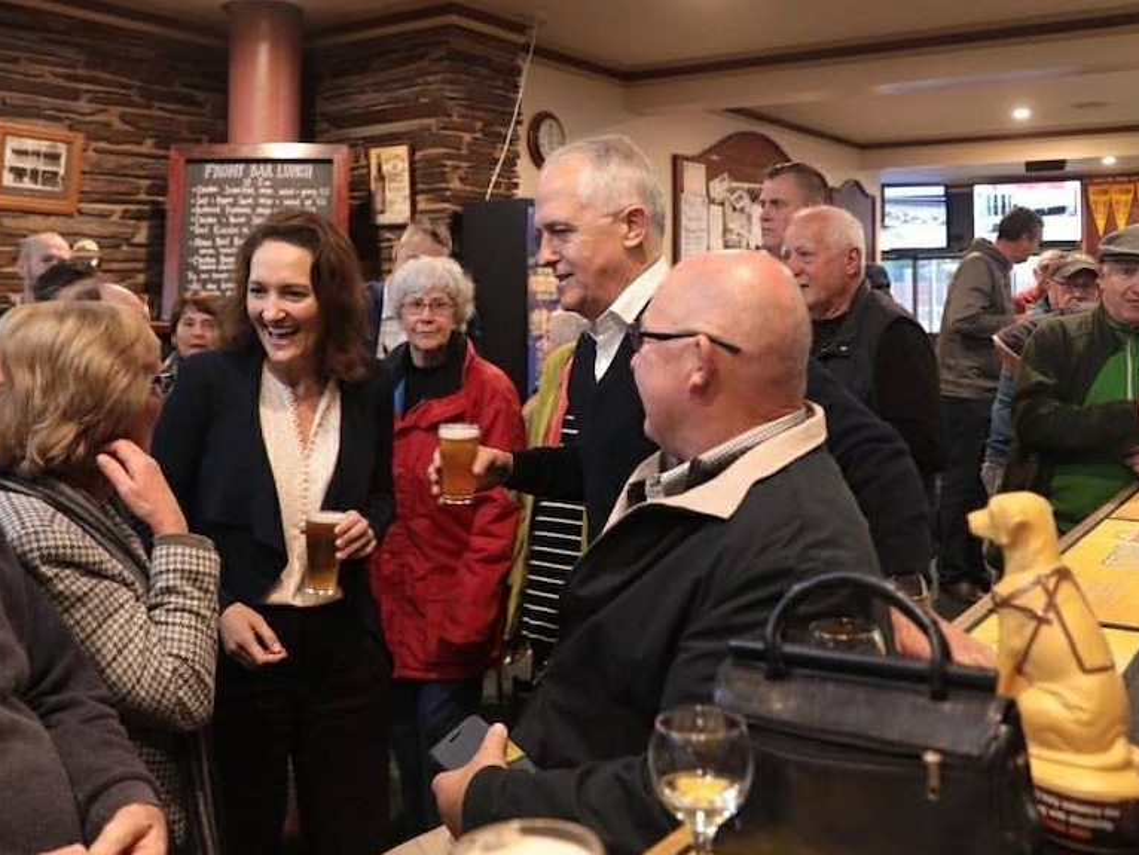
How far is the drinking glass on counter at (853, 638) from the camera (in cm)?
131.2
